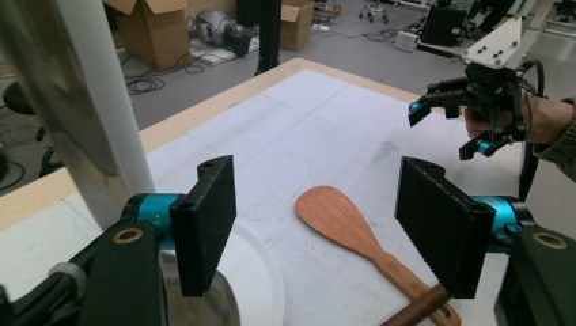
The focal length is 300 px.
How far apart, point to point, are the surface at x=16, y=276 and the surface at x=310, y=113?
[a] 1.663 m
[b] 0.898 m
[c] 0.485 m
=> c
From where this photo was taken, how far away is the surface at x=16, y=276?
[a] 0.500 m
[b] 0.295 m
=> b
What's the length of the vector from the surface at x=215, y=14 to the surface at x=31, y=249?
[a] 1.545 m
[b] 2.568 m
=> b
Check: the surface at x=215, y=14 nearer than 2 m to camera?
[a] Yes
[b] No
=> b
